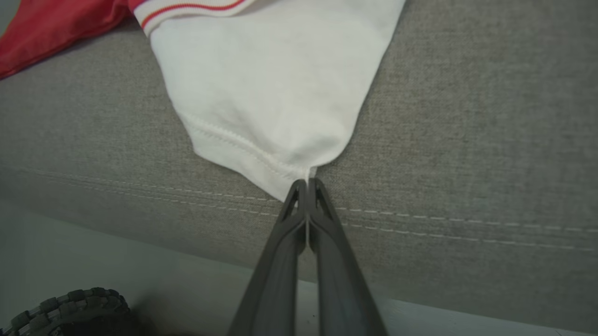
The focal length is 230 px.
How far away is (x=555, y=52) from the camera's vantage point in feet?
0.265

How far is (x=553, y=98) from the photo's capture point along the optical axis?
0.079 meters
